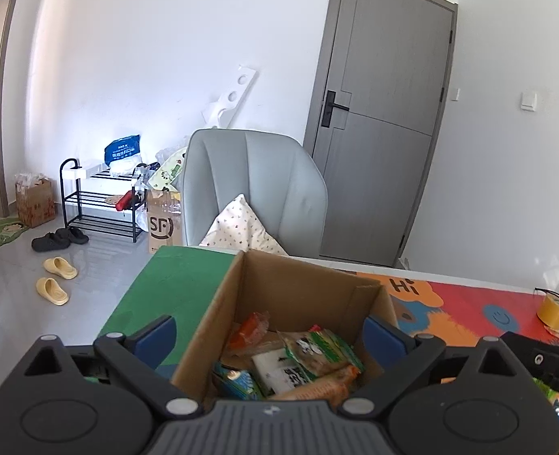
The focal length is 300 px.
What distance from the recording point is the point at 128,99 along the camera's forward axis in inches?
65.60

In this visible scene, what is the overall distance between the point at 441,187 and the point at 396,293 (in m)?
1.481

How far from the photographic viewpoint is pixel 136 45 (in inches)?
60.11

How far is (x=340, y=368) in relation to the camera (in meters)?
0.243

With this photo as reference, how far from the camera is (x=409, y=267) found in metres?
1.927

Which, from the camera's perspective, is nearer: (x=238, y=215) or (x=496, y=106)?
(x=238, y=215)

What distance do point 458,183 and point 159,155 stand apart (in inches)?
66.66

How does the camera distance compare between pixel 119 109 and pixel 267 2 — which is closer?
pixel 267 2

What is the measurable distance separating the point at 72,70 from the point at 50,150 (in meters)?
0.637

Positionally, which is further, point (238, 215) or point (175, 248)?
point (238, 215)

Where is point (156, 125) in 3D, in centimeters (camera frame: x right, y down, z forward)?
(-77.5, -65.8, 174.3)

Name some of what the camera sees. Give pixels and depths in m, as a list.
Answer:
- shoe rack [100, 202]: 1.871 m
- grey chair [255, 189]: 0.901 m
- open cardboard box [298, 283]: 0.304 m

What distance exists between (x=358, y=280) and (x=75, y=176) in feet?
6.480

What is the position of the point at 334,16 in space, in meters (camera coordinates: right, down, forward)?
(0.336, -1.282, 1.480)

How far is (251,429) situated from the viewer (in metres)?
0.050

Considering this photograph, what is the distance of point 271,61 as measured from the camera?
160.2 cm

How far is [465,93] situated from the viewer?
1.410m

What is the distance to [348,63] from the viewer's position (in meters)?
1.601
